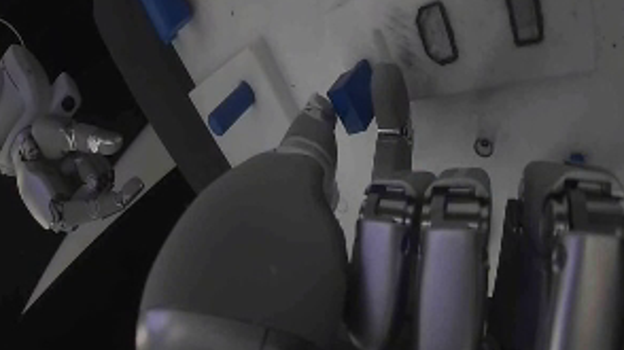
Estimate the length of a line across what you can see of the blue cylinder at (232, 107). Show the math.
Real size ≈ 3.7 cm
Edges: (212, 128), (251, 89)
Size in the image = √((251 - 212)² + (128 - 89)²) = 55 px
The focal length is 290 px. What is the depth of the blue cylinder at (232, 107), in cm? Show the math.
Depth = focal length × real size / size in the image = 290 × 3.7 / 55 = 19.5 cm
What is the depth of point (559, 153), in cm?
11.7
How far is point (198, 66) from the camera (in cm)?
27.3
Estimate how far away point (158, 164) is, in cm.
119.2
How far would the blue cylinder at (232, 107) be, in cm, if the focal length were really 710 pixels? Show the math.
Depth = focal length × real size / size in the image = 710 × 3.7 / 55 = 47.8 cm
